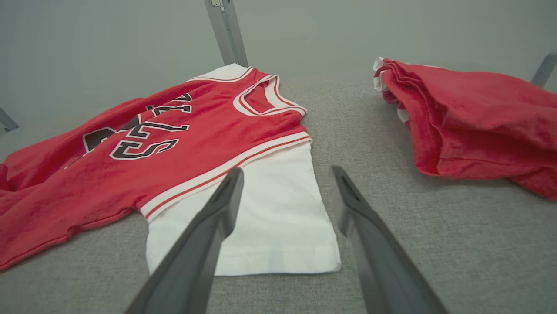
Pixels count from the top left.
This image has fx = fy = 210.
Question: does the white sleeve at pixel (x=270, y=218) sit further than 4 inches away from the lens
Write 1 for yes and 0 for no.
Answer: 1

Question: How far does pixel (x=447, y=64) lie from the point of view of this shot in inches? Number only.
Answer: 14.2

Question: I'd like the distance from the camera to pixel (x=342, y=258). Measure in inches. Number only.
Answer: 5.6

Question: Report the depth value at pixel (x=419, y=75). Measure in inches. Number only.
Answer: 6.7

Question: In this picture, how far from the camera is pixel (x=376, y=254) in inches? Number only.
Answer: 2.6

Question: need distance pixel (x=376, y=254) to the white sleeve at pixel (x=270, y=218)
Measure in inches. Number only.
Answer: 4.0

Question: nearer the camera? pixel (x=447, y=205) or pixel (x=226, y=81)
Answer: pixel (x=447, y=205)

